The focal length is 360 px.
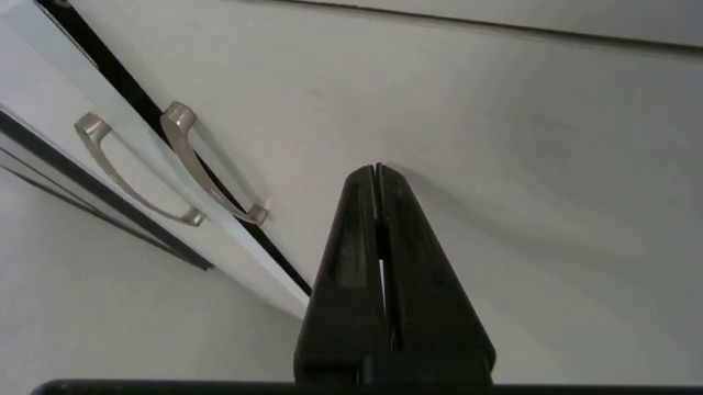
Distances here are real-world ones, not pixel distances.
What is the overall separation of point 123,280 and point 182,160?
1083 mm

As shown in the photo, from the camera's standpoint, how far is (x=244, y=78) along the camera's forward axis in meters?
0.134

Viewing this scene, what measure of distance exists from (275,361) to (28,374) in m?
0.707

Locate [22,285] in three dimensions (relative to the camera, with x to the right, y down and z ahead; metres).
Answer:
(-1.020, 0.283, 1.127)

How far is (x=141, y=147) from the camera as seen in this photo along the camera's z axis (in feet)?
0.703

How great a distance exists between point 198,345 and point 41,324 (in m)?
0.522

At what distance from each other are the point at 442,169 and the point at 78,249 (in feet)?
4.526

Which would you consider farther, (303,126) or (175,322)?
(175,322)

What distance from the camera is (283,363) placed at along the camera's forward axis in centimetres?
86.7

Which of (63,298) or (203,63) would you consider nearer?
(203,63)

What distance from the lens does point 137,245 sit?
1.116 m

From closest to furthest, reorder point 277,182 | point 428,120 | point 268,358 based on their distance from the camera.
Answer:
point 428,120 < point 277,182 < point 268,358

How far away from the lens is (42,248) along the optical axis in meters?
1.187

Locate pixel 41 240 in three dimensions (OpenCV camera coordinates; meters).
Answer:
(-1.027, 0.151, 1.203)

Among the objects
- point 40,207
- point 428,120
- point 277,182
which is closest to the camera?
point 428,120

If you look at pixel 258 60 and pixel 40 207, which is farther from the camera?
pixel 40 207

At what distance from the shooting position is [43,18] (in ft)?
0.474

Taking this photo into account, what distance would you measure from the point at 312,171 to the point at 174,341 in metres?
0.977

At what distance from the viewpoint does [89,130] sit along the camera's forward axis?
19.5 cm

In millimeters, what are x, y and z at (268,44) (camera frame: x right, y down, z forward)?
(-26, -49, 117)

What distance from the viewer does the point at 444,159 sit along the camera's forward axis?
0.384 feet

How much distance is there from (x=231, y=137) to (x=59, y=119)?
167 millimetres

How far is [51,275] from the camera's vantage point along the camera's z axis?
44.28 inches
